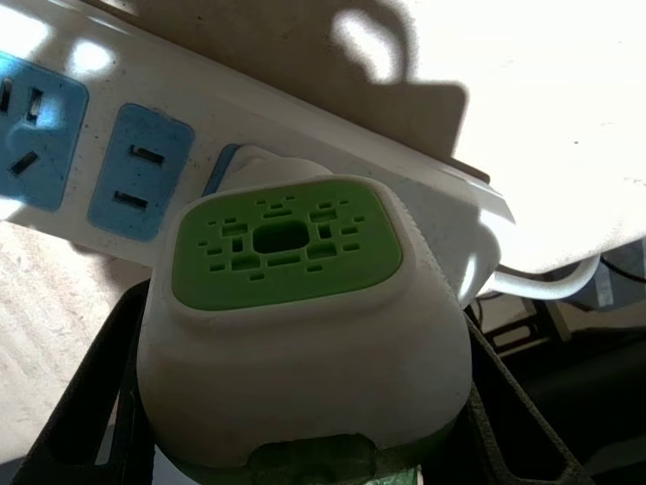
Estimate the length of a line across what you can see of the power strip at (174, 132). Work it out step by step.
True size ≈ 5.6 cm
Opposite edges: (134, 260), (199, 56)
Size in pixels = √((199 - 134)² + (260 - 56)²) = 214 px
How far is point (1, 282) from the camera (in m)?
0.191
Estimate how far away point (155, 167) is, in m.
0.141
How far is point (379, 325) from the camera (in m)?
0.082
